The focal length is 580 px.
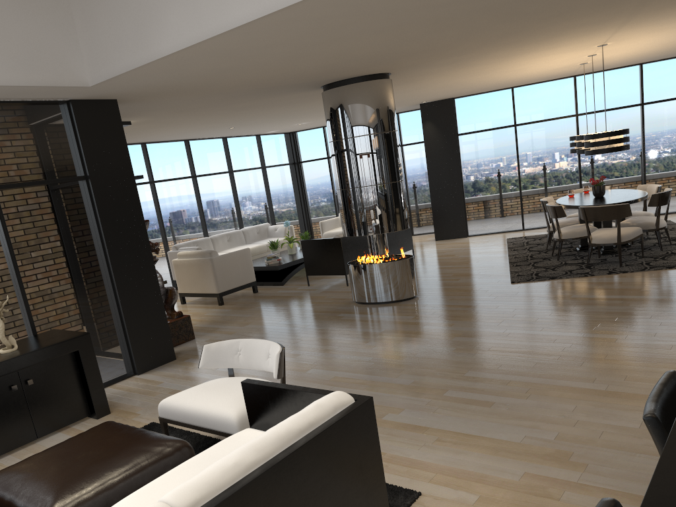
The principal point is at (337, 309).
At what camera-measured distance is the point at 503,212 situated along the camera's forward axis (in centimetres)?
1169

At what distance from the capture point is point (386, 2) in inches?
150

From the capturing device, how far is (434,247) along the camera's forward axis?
11321 mm

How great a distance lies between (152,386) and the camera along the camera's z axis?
5605 millimetres

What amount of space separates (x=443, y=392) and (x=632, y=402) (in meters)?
1.27

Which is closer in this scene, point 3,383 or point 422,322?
point 3,383

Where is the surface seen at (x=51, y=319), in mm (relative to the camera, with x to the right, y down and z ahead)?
(-2660, 98, 5416)

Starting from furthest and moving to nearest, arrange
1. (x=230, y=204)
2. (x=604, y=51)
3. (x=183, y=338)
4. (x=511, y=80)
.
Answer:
1. (x=230, y=204)
2. (x=511, y=80)
3. (x=604, y=51)
4. (x=183, y=338)

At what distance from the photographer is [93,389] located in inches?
194

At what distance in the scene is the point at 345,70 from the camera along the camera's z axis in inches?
245

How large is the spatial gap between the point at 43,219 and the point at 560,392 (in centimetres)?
465

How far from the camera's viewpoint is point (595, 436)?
3.43 meters

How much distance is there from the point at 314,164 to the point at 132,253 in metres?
8.39

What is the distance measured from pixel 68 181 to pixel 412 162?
8.89 metres

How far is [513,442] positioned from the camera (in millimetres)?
3500

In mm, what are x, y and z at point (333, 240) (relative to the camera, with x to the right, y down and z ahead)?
(-65, -1038, 8806)

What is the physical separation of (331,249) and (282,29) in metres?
4.93

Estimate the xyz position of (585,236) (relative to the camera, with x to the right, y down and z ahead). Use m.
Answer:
(3.42, -1.01, 8.04)

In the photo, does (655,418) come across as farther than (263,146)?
No

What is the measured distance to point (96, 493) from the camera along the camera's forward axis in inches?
109

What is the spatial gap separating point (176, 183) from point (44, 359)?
721cm

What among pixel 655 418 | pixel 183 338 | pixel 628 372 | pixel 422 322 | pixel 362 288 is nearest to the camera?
pixel 655 418

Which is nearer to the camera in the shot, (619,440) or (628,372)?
(619,440)
